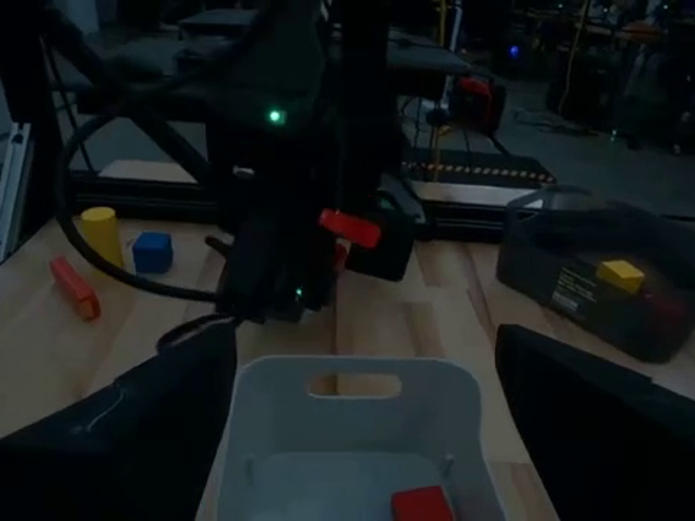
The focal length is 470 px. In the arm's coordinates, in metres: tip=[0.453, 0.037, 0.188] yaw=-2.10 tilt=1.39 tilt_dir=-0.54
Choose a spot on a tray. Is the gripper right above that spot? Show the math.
Tray: at (343, 433)
Where the gripper would land: below the picture
Gap right in the picture ~ 0.011 m
Gap up in the picture ~ 0.119 m
Picture right, in the arm's axes = (cos(yaw), sin(yaw)) = (cos(-2.10), sin(-2.10)) = (-0.505, -0.863)
Picture up, in the arm's axes = (-sin(yaw), cos(yaw)) = (0.863, -0.505)
Move = gap right * picture right + gap up * picture up = 0.011 * (-0.505, -0.863) + 0.119 * (0.863, -0.505) = (0.097, -0.070) m
Goal = tip + move = (0.453, 0.037) + (0.097, -0.070) = (0.550, -0.033) m
Length of the move = sqrt(0.097**2 + (-0.070)**2) = 0.120 m
Lined up (within 0.02 m)? 0.120 >= 0.02, so no
